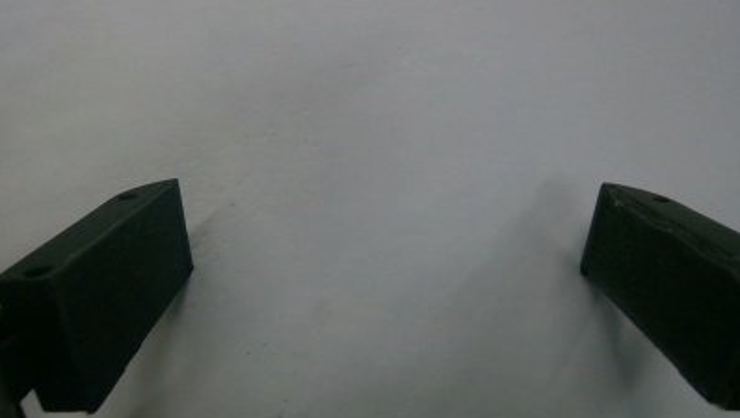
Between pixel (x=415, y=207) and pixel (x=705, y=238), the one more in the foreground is pixel (x=705, y=238).
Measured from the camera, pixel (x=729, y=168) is 11.5 centimeters away.
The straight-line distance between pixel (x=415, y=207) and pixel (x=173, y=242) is 5.7 centimeters.
